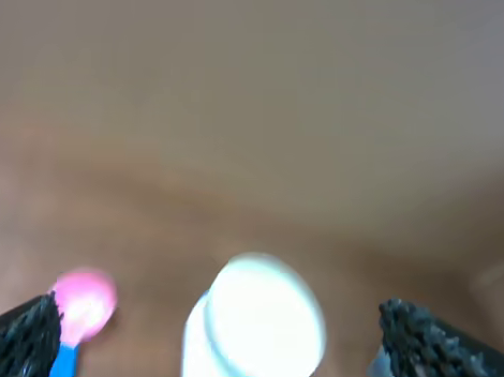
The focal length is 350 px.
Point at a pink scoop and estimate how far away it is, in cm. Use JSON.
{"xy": [84, 288], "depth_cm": 45.2}
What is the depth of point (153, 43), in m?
0.532
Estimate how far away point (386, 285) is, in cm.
77.3
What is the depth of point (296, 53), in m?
0.546
